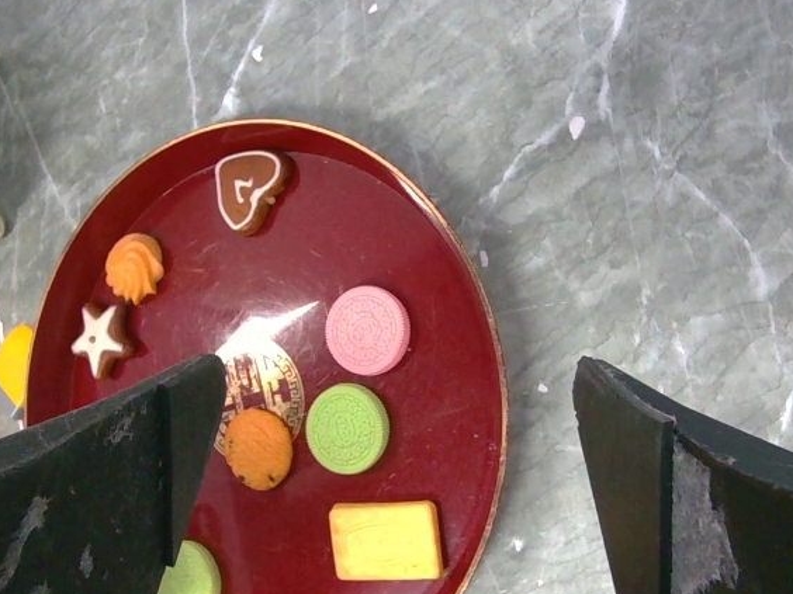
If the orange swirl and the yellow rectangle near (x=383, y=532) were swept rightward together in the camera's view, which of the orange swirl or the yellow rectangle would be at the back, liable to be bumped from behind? the orange swirl
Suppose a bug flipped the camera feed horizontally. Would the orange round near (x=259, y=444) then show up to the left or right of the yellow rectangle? right
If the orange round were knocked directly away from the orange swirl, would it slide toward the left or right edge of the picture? right
